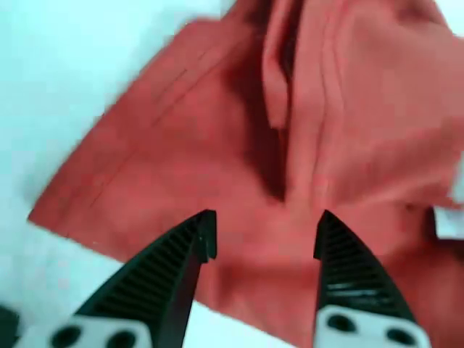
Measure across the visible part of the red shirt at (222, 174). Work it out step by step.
Real size ≈ 18.6 cm
Edge pixels: (55, 174), (455, 174)
Apparent size = 455 − 55 = 400 px
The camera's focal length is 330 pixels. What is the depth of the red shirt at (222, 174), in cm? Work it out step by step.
Depth = focal length × real size ÷ apparent size = 330 × 18.6 ÷ 400 = 15.3 cm
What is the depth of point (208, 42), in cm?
13.5
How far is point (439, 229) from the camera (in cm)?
16.3
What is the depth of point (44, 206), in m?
0.157
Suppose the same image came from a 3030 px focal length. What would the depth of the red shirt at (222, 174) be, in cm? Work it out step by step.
Depth = focal length × real size ÷ apparent size = 3030 × 18.6 ÷ 400 = 140.9 cm
